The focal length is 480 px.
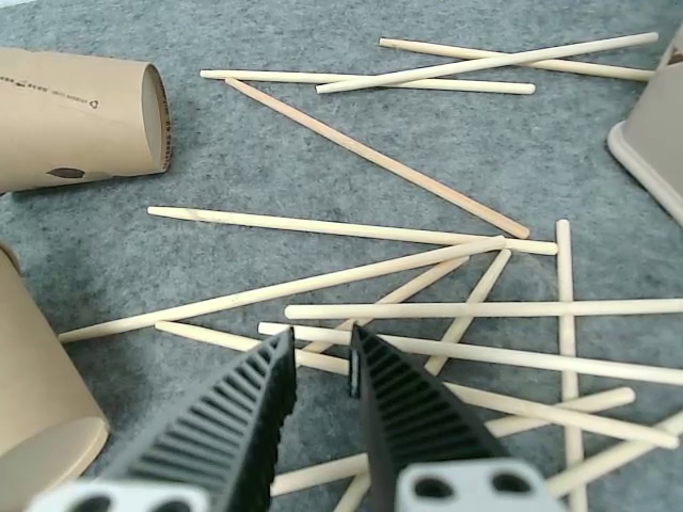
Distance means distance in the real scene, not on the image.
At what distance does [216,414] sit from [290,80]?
0.678ft

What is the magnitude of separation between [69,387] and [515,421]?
0.488 feet

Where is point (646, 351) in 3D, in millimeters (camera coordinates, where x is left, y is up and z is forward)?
(-119, -38, 184)

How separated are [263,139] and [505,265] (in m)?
0.131

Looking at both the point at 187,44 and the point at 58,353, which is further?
the point at 187,44

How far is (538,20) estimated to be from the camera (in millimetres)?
278

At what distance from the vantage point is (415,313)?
19.0cm

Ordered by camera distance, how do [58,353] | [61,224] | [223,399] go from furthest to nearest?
1. [61,224]
2. [58,353]
3. [223,399]

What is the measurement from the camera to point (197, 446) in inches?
3.37

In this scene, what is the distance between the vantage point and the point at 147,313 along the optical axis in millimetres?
207

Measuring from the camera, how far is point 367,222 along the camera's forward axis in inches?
8.69

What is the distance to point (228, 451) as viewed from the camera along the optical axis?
0.276 feet

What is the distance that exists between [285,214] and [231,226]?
0.026 m

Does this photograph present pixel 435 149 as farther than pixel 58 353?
Yes

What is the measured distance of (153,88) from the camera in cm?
22.7

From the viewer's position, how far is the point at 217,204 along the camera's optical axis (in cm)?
22.9

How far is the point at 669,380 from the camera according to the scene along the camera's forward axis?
174mm

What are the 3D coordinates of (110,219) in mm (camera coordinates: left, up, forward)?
(103, 14, 228)

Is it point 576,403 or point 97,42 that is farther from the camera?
point 97,42

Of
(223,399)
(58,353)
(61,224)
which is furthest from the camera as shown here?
(61,224)

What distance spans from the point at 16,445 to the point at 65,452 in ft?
0.091

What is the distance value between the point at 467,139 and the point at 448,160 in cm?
1.7

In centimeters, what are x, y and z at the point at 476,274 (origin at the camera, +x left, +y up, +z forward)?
(-6.1, -1.0, 20.1)
